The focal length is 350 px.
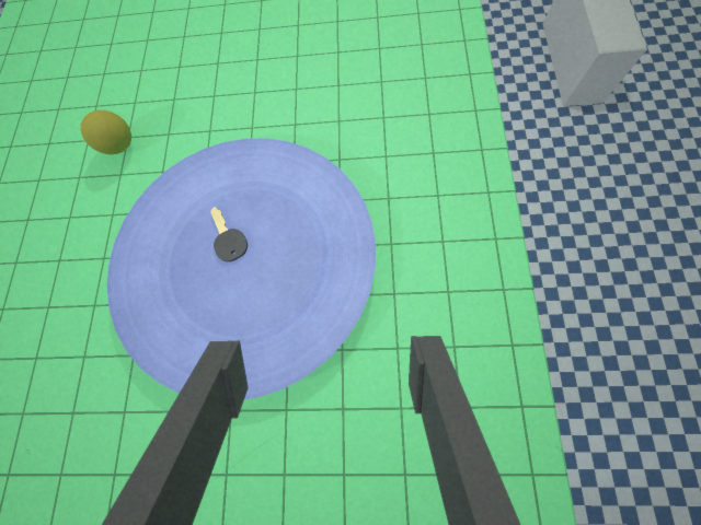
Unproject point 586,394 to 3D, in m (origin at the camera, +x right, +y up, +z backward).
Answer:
(0.654, -0.366, -0.965)

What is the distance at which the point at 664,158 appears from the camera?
1151mm

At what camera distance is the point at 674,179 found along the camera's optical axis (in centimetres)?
112.6

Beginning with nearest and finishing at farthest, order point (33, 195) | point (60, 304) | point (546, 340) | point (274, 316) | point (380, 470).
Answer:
point (380, 470), point (274, 316), point (60, 304), point (33, 195), point (546, 340)

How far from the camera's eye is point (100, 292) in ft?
0.999

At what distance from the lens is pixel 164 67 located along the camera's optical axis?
377 millimetres

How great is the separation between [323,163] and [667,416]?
1185mm

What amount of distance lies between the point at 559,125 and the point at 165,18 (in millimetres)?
1267

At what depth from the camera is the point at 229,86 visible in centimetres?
36.1

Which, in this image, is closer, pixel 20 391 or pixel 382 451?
pixel 382 451

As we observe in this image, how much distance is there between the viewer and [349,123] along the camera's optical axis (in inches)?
13.16

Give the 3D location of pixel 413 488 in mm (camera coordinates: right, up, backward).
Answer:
(43, -156, -240)

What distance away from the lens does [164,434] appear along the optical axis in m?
0.095

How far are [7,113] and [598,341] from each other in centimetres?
131.2

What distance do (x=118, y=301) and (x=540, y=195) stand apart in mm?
1217

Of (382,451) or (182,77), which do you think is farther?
(182,77)

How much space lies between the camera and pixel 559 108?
4.070 feet
